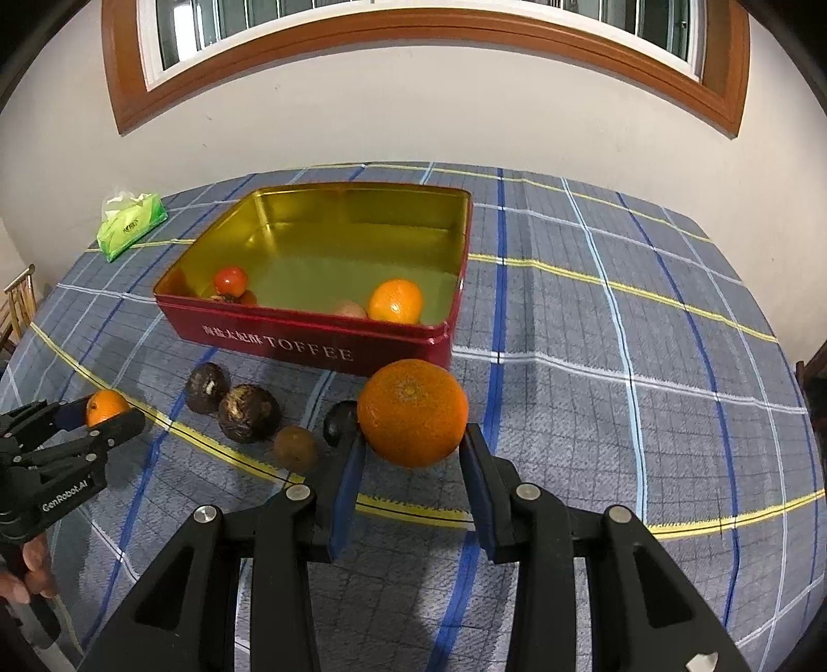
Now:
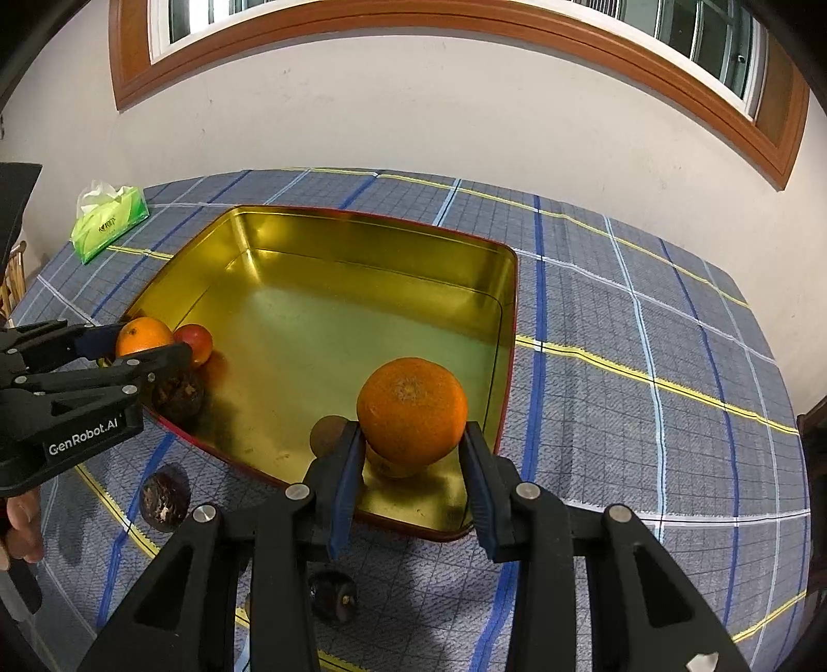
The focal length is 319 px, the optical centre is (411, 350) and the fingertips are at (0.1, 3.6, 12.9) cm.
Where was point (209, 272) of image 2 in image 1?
[231, 246]
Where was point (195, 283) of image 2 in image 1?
[219, 256]
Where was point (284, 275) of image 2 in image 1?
[295, 241]
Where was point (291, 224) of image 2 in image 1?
[303, 198]
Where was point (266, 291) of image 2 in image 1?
[280, 256]
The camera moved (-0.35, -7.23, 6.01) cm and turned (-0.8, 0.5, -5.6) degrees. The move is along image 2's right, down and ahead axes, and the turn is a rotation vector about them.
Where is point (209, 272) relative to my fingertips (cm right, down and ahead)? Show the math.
In image 1: (231, 246)
Lens distortion: too large to triangulate
Estimated depth: about 22.2 cm
Right of the camera: about -17.0 cm
Down from the camera: about -6.6 cm
Offset = (right, down, depth) - fingertips = (-17.0, -6.6, 22.2) - (0.1, 3.6, 12.9) = (-17.1, -10.2, 9.3) cm
If I closed now, would that point be between the fingertips? no
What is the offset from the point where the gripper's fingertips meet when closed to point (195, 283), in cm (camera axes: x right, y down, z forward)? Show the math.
In image 1: (219, 256)
Lens distortion: too large to triangulate
Estimated depth: about 20.8 cm
Right of the camera: about -17.4 cm
Down from the camera: about -5.4 cm
Offset = (right, down, depth) - fingertips = (-17.4, -5.4, 20.8) - (0.1, 3.6, 12.9) = (-17.5, -9.0, 7.9) cm
If I closed now, would that point be between the fingertips? no
